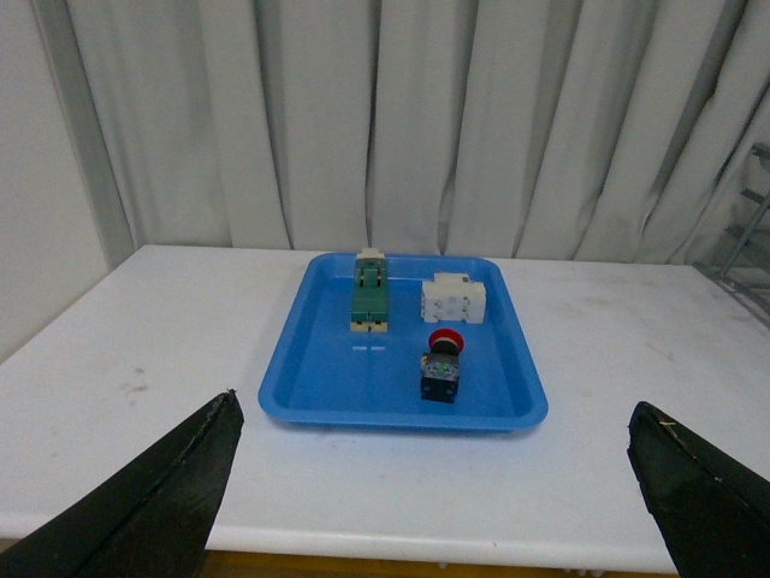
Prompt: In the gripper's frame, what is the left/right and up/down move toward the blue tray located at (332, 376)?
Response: 6.2 centimeters left, 25.3 centimeters down

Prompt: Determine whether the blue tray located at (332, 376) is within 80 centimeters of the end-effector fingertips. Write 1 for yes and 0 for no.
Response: 1

